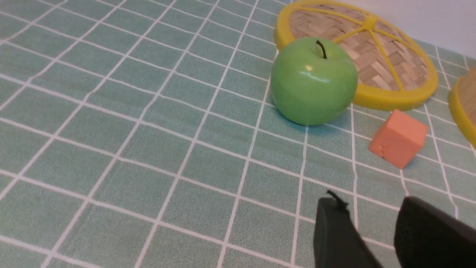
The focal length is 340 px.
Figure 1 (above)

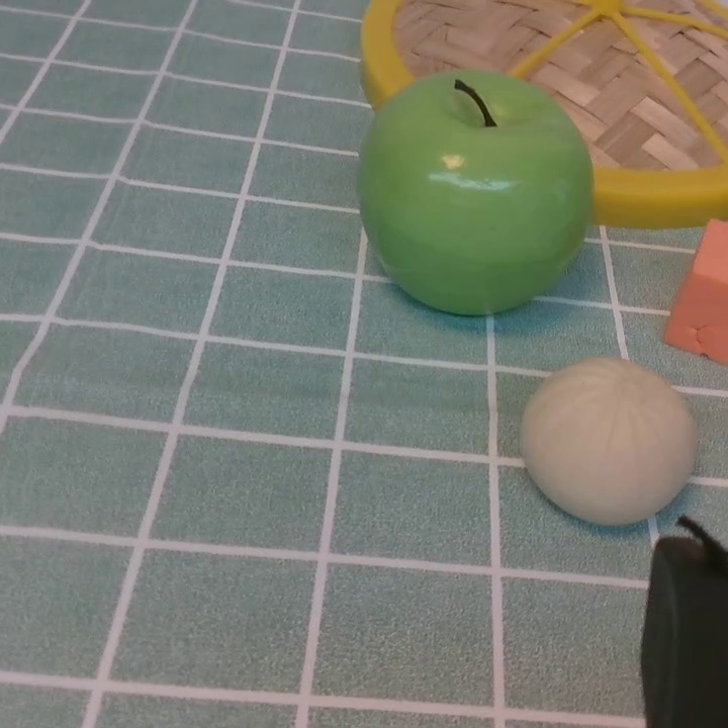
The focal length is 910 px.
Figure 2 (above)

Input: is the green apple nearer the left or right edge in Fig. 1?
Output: right
